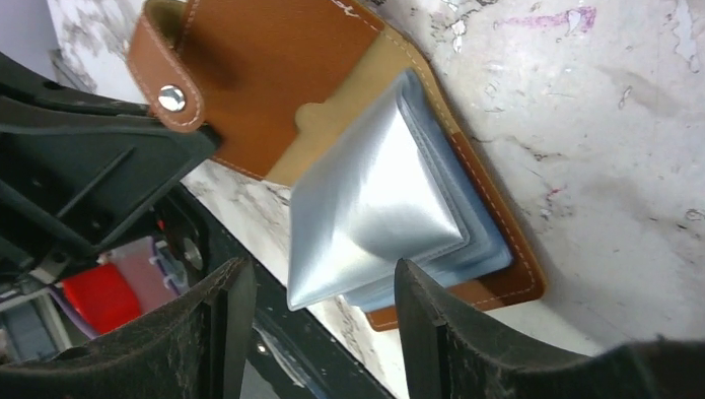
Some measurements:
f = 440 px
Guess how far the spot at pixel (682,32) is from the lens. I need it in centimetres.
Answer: 9.7 centimetres from the camera.
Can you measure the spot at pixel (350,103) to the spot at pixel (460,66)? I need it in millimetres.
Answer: About 45 millimetres.
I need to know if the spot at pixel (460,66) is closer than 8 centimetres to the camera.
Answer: no
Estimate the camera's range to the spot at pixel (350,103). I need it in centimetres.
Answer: That's 16.7 centimetres.
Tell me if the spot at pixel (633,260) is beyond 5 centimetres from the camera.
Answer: yes
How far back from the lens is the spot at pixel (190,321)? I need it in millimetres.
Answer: Its depth is about 89 millimetres.
